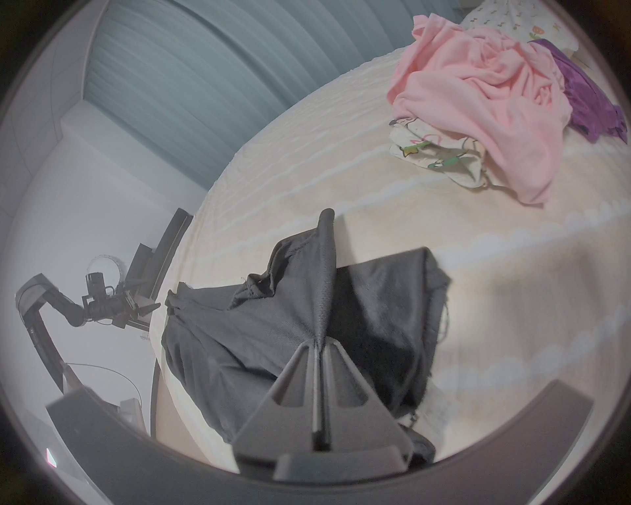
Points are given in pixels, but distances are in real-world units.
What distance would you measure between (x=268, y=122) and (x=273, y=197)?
4.743 feet

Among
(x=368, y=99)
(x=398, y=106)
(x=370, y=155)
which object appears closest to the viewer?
(x=398, y=106)

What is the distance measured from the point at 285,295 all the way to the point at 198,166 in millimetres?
2403

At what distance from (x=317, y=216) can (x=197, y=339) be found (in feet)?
0.884

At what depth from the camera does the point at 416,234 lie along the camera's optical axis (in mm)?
117

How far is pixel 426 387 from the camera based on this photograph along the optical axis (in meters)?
0.072

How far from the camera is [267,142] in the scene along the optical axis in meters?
0.617

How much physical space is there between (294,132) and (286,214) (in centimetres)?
37.2

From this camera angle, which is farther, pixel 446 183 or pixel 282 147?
pixel 282 147

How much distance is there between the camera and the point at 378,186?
0.160m

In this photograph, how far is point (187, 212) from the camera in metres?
1.965

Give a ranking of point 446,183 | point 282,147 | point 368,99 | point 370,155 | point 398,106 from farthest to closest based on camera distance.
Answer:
point 282,147 → point 368,99 → point 370,155 → point 398,106 → point 446,183

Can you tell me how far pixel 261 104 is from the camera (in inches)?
42.82

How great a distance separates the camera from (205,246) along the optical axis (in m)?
0.441

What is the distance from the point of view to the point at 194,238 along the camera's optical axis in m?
0.600

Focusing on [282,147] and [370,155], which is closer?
[370,155]

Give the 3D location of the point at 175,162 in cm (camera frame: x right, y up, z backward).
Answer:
(-180.3, 115.7, -163.9)

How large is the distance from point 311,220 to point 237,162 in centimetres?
90.8

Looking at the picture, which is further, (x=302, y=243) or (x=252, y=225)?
(x=252, y=225)

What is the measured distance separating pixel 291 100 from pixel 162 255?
2.126 metres

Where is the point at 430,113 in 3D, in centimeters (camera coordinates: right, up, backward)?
(10.1, 12.2, -10.5)

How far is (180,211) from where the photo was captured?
1.840 meters

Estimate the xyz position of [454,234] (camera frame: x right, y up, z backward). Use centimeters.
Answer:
(9.8, 1.3, -9.9)
